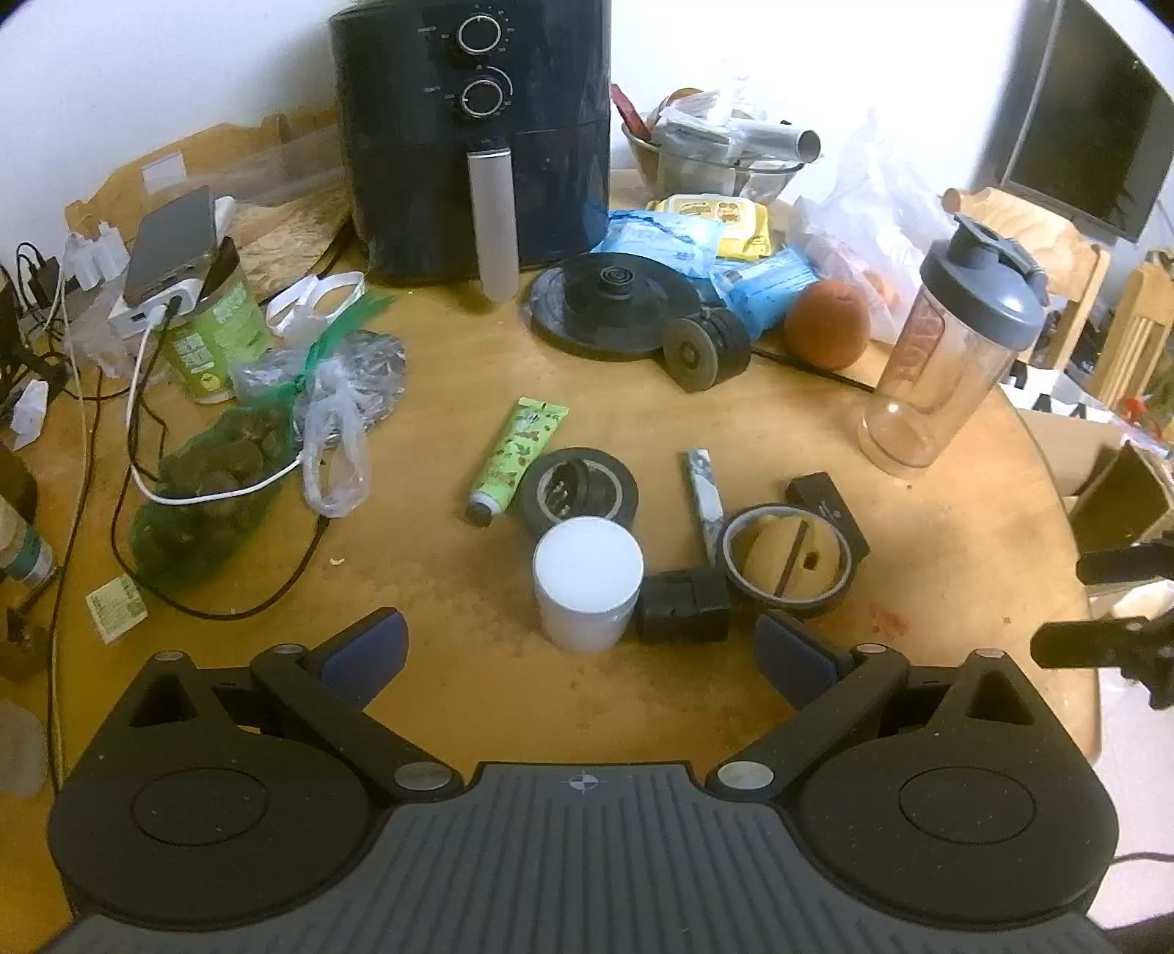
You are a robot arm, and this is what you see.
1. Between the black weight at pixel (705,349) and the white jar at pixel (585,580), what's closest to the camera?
The white jar is closer.
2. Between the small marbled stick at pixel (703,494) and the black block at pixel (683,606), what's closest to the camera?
The black block is closer.
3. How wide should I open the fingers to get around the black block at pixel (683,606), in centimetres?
Looks like 4.6 centimetres.
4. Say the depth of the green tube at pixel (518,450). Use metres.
Approximately 0.331 metres.
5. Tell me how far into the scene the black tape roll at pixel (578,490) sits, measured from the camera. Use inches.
Roughly 12.2 inches.
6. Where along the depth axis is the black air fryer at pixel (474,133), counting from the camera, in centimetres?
Roughly 35.0 centimetres.
